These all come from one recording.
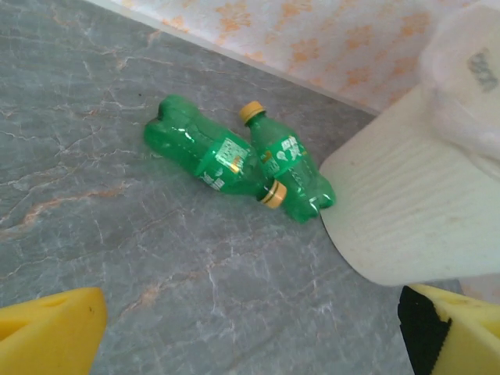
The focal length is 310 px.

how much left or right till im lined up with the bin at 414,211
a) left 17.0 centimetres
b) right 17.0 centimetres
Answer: b
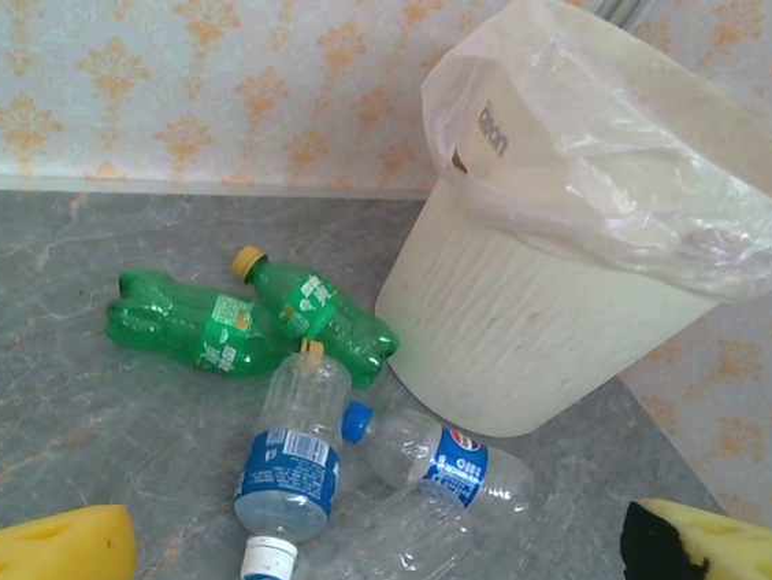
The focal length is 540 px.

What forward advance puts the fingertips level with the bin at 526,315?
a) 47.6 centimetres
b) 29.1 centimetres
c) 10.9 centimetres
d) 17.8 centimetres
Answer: b
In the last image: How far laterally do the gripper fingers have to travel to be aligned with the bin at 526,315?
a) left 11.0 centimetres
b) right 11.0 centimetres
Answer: b
